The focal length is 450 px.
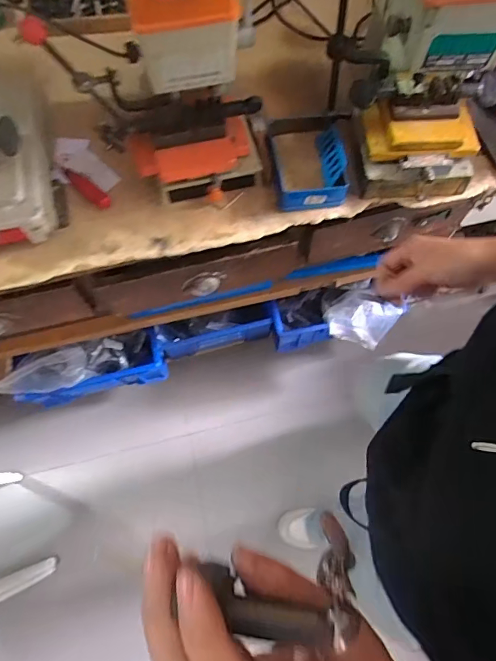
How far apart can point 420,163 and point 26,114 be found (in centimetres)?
58.9

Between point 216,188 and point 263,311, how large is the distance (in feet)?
1.690

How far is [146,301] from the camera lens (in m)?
0.790

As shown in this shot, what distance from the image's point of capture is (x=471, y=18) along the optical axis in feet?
1.562

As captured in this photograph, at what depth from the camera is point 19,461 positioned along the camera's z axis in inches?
49.93

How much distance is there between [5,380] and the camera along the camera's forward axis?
3.404 ft

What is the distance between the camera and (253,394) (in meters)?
1.315

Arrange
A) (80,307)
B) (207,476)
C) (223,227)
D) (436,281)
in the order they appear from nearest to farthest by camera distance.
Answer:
(436,281) < (223,227) < (80,307) < (207,476)

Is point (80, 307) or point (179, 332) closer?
point (80, 307)

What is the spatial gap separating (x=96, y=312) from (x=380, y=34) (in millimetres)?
629

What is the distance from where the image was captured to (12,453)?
1.277 metres

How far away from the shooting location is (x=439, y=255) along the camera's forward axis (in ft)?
1.398

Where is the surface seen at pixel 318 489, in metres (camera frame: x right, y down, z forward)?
(0.193, 0.433, 1.230)

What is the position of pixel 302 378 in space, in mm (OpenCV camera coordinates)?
(162, 141, 1324)

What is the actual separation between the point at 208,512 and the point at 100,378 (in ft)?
1.534

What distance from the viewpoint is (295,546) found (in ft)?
3.842

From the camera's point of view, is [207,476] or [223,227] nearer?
[223,227]

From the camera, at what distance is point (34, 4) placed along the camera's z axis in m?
0.789

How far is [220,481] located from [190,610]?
44.38 inches

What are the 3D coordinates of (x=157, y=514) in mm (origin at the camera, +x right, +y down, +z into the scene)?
(-239, 491, 1221)

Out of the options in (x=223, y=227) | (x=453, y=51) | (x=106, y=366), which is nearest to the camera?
(x=453, y=51)

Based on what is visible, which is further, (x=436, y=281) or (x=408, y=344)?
(x=408, y=344)

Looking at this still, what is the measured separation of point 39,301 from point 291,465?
2.684ft
